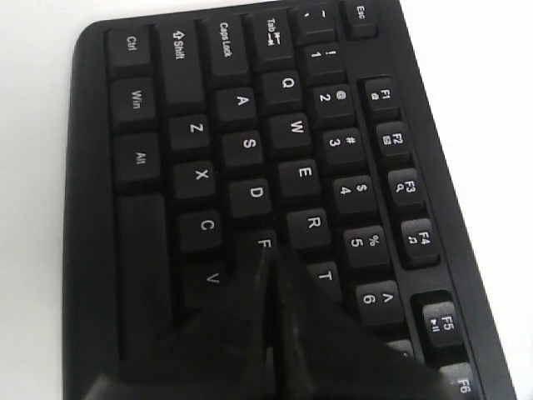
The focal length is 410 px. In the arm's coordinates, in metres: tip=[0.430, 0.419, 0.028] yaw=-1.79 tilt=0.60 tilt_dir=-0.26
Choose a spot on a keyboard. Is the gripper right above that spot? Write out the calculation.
Keyboard: pixel (265, 124)
Spot straight below the gripper: (267, 296)
Offset right in the image ≈ -0.002 m
Offset up in the image ≈ 0.064 m
Image right, in the arm's axes = (cos(yaw), sin(yaw)) = (cos(-1.79), sin(-1.79)) = (-0.217, -0.976)
Image up, in the arm's axes = (-sin(yaw), cos(yaw)) = (0.976, -0.217)
Move = offset right × image right + offset up × image up = -0.002 × (-0.217, -0.976) + 0.064 × (0.976, -0.217) = (0.063, -0.012) m
Target = tip + move = (0.430, 0.419) + (0.063, -0.012) = (0.493, 0.407) m
Length of the move = √(0.063² + (-0.012)²) = 0.064 m
Lined up (within 0.02 m)? 0.064 ≥ 0.02, so no
